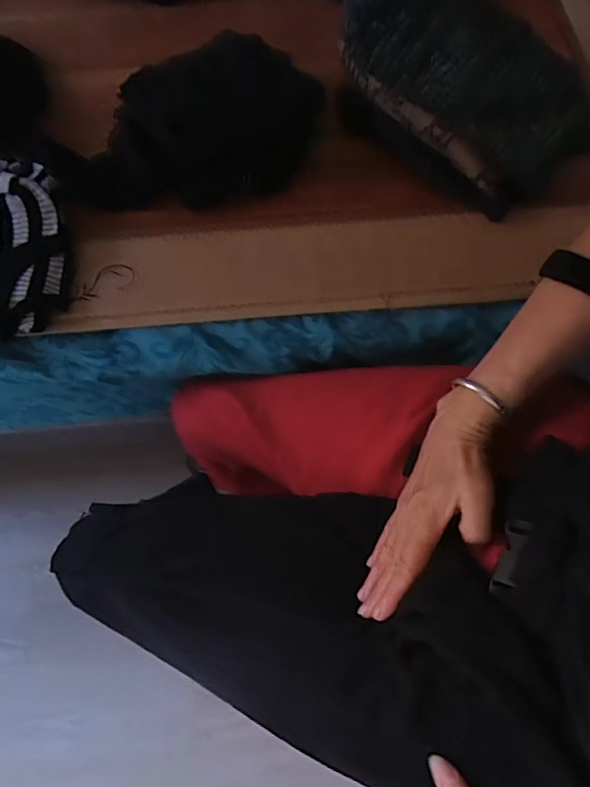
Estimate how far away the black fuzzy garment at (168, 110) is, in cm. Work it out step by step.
Endpoints: (68, 193), (320, 81)
Actual span ≈ 31.4 cm
Span in the image = √((320 - 68)² + (193 - 81)²) = 276 px
Focal length ≈ 520 px
Depth = focal length × actual span / span in the image = 520 × 31.4 / 276 = 59.2 cm
